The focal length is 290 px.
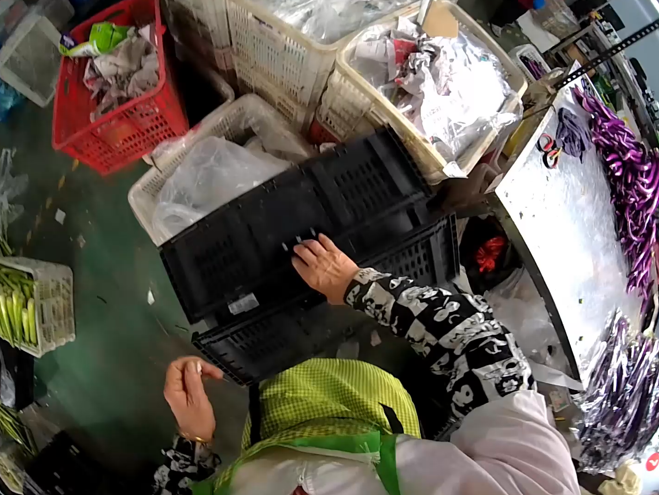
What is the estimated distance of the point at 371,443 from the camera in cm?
20.1

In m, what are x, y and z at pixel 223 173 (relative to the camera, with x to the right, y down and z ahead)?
(-0.380, -0.268, 0.951)

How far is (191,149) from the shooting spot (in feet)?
3.022

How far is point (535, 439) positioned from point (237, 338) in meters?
0.562

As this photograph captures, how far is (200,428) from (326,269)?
325 millimetres

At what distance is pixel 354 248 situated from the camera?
0.612 meters

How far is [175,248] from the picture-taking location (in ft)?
1.884

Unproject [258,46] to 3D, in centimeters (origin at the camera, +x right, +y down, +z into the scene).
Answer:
(-21.8, -62.3, 69.7)

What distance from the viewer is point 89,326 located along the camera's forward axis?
1183mm

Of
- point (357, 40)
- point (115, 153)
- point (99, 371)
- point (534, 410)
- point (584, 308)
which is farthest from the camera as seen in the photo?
point (99, 371)

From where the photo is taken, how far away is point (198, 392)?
305 mm

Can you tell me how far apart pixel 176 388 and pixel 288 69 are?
833 millimetres

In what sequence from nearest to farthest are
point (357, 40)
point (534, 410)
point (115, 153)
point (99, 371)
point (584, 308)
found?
point (534, 410) → point (357, 40) → point (584, 308) → point (115, 153) → point (99, 371)

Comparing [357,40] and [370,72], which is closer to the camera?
[357,40]

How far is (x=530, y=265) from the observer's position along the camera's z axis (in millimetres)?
561

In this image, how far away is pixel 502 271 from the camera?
2.807 feet

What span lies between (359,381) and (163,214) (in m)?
0.752

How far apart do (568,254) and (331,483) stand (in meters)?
0.809

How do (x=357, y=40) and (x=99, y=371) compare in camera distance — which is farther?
(x=99, y=371)

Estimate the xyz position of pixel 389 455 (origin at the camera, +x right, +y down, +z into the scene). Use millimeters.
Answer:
(55, 186, 202)

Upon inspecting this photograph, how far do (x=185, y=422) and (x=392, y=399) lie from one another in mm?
488

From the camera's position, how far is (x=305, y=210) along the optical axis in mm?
579
